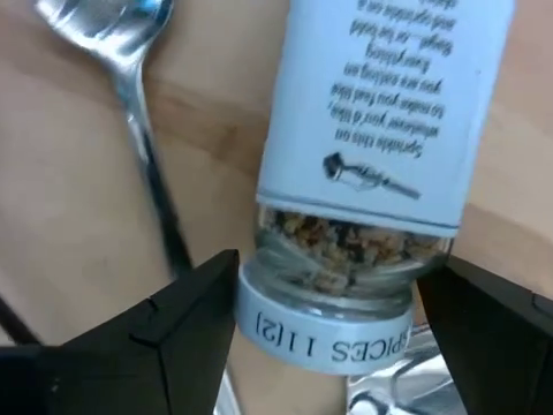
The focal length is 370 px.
- I'd like the distance from the camera to the spoon near (131, 69).
- ~10.3 cm
- If I'm looking through this camera, how far away is the grey lid near (326, 334)?
- ~7.8 cm
- Range to the spice jar near (378, 137)?
- ~6.9 cm
- Quick one: depth of the spot at pixel (239, 53)?
- ~10.7 cm
- So how far away from us is the spot at pixel (254, 319) in this picture?
- ~8.5 cm
- what is distance of the spot at pixel (127, 232) to the camera
- ~11.7 cm
